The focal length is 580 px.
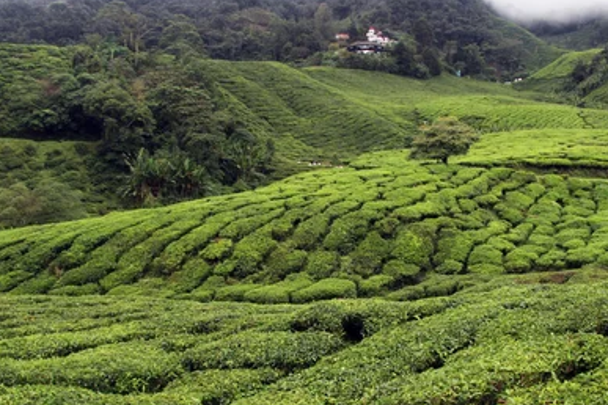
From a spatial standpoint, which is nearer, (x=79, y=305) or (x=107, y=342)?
(x=107, y=342)

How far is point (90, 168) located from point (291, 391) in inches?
2075

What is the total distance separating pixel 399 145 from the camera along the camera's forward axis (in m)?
68.4

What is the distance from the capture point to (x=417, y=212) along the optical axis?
30220 mm

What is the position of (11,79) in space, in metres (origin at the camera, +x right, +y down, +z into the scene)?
(-34.56, -14.57, 74.66)

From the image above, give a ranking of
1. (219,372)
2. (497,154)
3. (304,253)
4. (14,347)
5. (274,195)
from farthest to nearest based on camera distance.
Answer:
(497,154)
(274,195)
(304,253)
(14,347)
(219,372)

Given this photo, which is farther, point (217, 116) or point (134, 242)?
point (217, 116)

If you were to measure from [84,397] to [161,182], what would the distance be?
139 feet

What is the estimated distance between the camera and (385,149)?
218 ft

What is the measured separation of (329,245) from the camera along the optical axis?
27951 millimetres

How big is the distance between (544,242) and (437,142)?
1770 cm

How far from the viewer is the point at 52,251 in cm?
3021

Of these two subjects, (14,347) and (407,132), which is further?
(407,132)

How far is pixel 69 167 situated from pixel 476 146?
38.8 meters

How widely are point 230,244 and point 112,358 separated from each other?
15.2 m

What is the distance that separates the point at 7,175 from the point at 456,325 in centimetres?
5336

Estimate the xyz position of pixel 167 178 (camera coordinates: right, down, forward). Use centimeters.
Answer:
(-1141, -199, 5089)

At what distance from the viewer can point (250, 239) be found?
94.5 feet

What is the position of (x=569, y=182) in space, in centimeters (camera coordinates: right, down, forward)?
(1704, -129, 3577)

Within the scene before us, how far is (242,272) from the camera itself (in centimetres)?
2686

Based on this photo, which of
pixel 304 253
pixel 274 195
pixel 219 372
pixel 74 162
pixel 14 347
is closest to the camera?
pixel 219 372

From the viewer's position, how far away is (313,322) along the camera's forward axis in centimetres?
1518

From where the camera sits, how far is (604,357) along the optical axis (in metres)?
8.99
